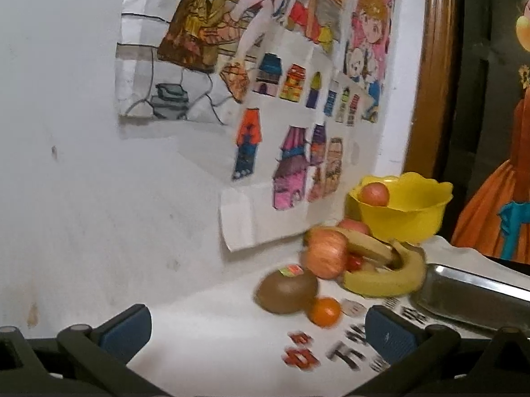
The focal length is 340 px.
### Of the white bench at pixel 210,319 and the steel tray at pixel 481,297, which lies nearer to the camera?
The white bench.

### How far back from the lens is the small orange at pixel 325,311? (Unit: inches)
13.0 inches.

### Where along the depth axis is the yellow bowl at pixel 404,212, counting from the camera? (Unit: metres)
0.564 metres.

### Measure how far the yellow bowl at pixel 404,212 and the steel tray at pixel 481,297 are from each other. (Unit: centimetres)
20.8 centimetres.

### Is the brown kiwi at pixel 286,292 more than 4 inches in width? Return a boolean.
False

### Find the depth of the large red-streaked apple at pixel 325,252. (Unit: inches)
16.8 inches.

